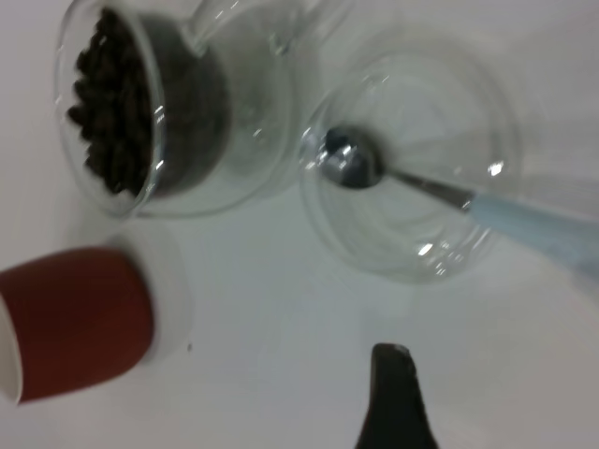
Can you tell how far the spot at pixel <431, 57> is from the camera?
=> Looks like 214 millimeters.
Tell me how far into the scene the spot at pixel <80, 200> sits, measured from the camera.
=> Looks like 446 millimeters.
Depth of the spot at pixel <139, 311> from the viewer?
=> Depth: 381 millimeters.
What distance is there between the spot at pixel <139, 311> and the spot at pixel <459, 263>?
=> I'd say 235 millimeters.
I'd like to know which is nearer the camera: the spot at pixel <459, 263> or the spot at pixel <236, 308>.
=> That's the spot at pixel <459, 263>.
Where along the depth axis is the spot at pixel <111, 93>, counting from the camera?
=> That's 245 millimeters.
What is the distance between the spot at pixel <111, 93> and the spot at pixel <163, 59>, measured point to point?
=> ~40 millimeters
